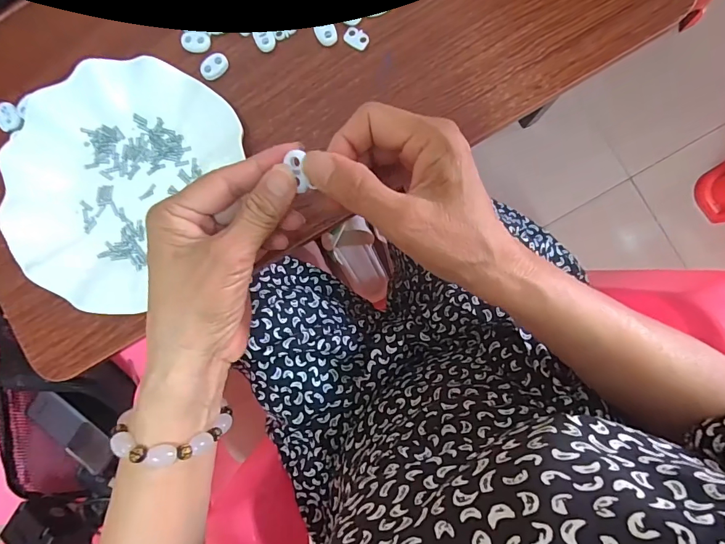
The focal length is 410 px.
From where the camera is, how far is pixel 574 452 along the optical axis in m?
0.190

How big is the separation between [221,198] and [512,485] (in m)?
0.201

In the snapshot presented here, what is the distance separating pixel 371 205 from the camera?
20.5 centimetres

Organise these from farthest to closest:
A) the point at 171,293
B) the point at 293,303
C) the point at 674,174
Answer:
the point at 674,174 > the point at 293,303 > the point at 171,293

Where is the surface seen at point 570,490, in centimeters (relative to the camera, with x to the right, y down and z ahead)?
(8.6, 9.0, 17.0)

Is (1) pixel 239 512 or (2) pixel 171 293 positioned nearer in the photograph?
(2) pixel 171 293

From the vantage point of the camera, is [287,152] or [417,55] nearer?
[287,152]

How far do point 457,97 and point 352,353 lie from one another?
255 mm

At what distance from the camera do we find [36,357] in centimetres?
32.8

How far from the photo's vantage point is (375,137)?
0.729ft

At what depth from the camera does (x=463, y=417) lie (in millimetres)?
306

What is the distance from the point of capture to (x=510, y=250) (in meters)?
0.227

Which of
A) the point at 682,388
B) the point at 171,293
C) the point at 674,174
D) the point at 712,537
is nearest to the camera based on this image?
the point at 712,537

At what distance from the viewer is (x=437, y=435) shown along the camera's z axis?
30.6 centimetres

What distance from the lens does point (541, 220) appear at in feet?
2.778

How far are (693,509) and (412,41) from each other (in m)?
0.322

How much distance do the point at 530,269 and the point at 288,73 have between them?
0.783ft

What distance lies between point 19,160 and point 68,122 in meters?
0.048

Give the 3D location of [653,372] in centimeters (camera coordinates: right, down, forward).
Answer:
(18.1, 6.2, 25.5)

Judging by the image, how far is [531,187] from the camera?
0.855 metres

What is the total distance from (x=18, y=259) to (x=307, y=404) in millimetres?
264

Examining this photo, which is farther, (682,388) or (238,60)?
(238,60)

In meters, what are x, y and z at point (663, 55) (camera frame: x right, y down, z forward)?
(0.684, -0.491, 0.932)
